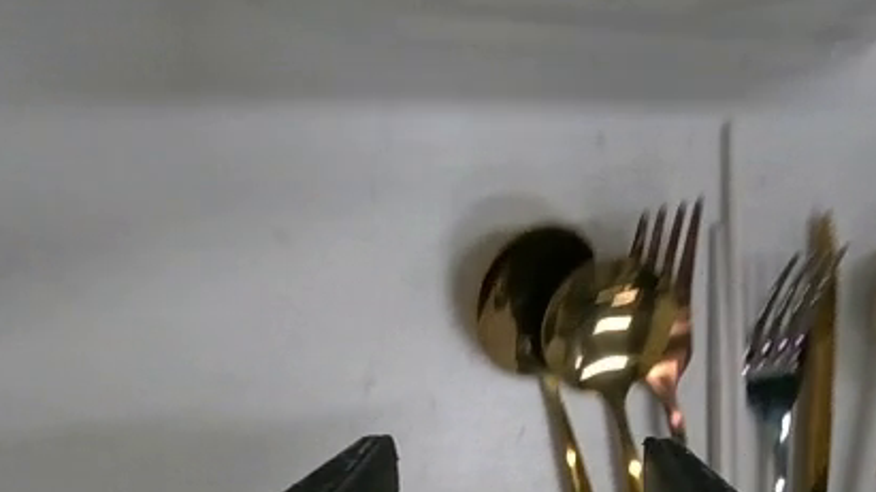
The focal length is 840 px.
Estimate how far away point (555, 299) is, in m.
0.219
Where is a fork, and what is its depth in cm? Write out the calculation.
Pixel: (776, 356)
Endpoints: (761, 480), (803, 258)
Size in the image = sqrt((803 - 761)^2 + (480 - 258)^2) = 226 px
Actual size ≈ 7.7 cm
Distance from the camera = focal length * actual size / size in the image = 840 * 7.7 / 226 = 28.6 cm
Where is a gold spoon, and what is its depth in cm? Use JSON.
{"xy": [525, 275], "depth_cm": 22.4}
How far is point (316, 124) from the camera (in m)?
0.202
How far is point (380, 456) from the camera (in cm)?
13.8
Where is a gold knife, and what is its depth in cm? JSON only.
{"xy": [819, 399], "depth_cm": 29.0}
